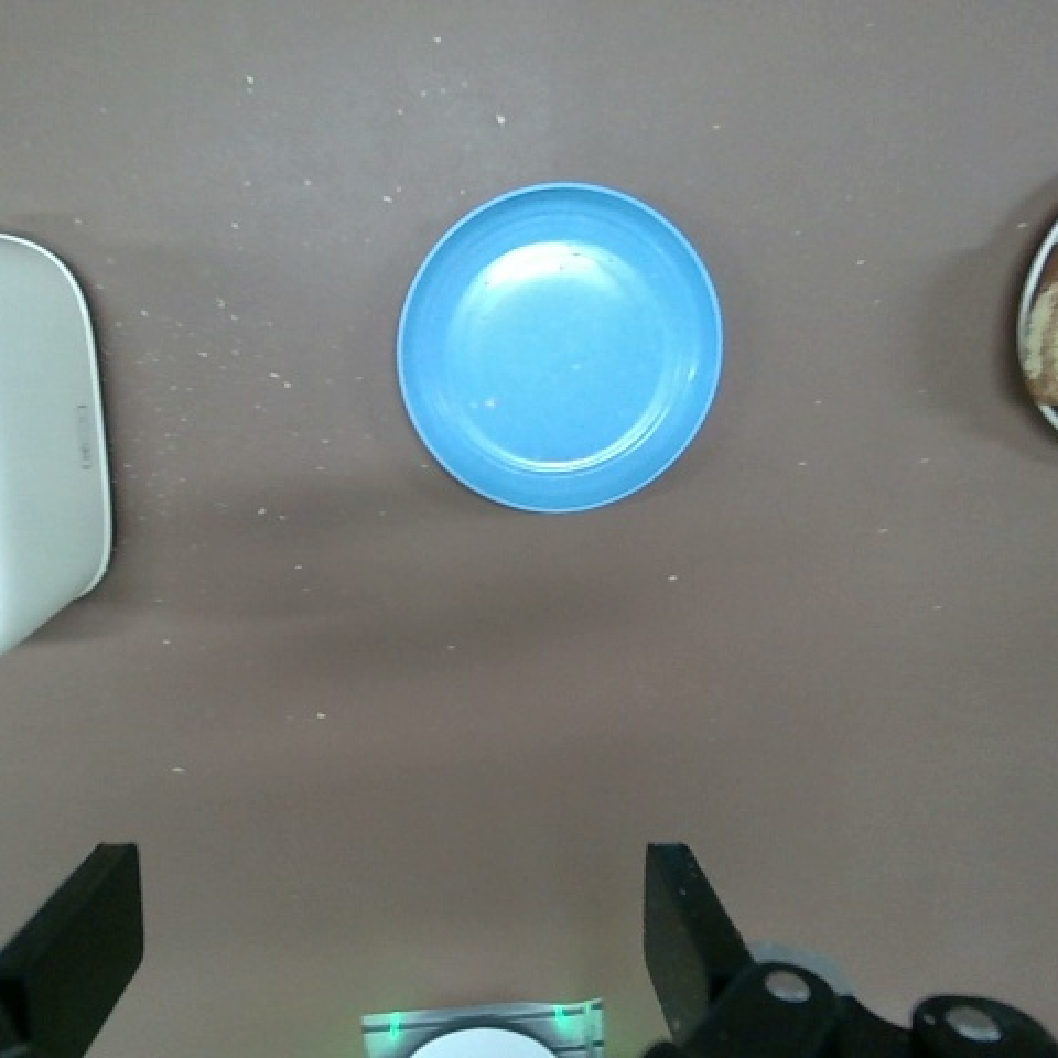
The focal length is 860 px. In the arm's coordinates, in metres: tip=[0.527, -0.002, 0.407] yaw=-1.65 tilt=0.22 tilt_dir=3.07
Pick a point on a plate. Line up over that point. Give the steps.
Plate: at (563, 318)
Where the gripper would land: (431, 450)
Error right in the image ≈ 0.083 m
Error up in the image ≈ 0.079 m
Image right, in the arm's axes = (cos(yaw), sin(yaw)) = (cos(-1.65), sin(-1.65)) = (-0.079, -0.997)
Image up, in the arm's axes = (-sin(yaw), cos(yaw)) = (0.997, -0.079)
Move = error right × image right + error up × image up = 0.083 × (-0.079, -0.997) + 0.079 × (0.997, -0.079) = (0.072, -0.089) m
Goal = tip + move = (0.527, -0.002) + (0.072, -0.089) = (0.599, -0.091) m
Length of the move = √(0.072² + (-0.089)²) = 0.114 m
Lined up already (within 0.02 m)? 0.114 ≥ 0.02, so no
